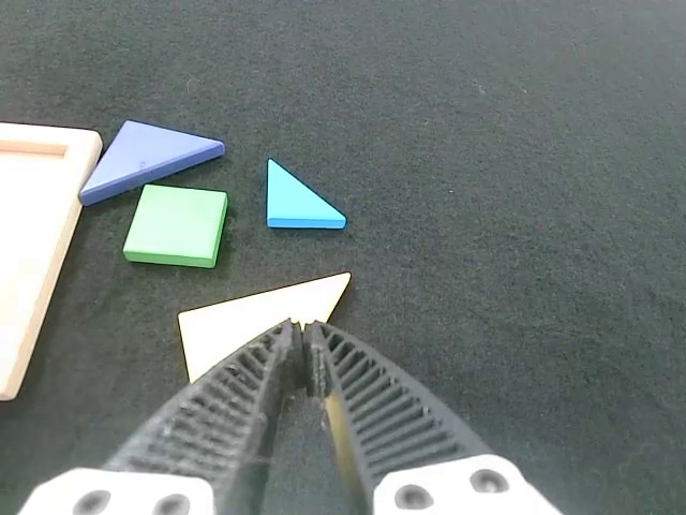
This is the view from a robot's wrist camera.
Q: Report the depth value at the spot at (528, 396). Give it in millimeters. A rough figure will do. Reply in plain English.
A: The distance between the lens and the spot at (528, 396) is 187 millimetres.
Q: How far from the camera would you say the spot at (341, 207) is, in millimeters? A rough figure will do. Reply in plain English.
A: The z-distance from the camera to the spot at (341, 207) is 222 millimetres.
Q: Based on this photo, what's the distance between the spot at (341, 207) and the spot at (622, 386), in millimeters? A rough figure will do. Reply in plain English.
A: A straight line from the spot at (341, 207) to the spot at (622, 386) would be 136 millimetres long.
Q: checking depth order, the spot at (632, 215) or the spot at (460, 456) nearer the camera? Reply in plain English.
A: Of the spot at (632, 215) and the spot at (460, 456), nearest the camera position is the spot at (460, 456).
